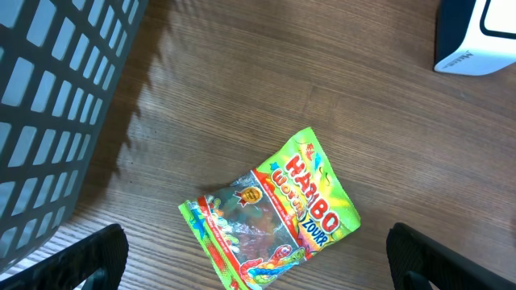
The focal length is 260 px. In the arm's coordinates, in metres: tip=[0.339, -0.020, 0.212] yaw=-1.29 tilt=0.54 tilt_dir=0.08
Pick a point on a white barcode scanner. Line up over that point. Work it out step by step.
White barcode scanner: pixel (476, 36)
Going straight down, the gripper lands at: (236, 188)
Gap right in the image: about 0.271 m
Gap up in the image: about 0.178 m
Image right, in the arm's axes = (cos(yaw), sin(yaw)) = (cos(-1.29), sin(-1.29)) = (0.277, -0.961)
Image up, in the arm's axes = (-sin(yaw), cos(yaw)) = (0.961, 0.277)
Move = gap right * image right + gap up * image up = 0.271 * (0.277, -0.961) + 0.178 * (0.961, 0.277) = (0.246, -0.211) m
Target = tip + move = (0.339, -0.020) + (0.246, -0.211) = (0.585, -0.231) m
Distance to move = sqrt(0.246^2 + (-0.211)^2) = 0.324 m
Lined up to begin with (within 0.02 m)? 0.324 >= 0.02, so no
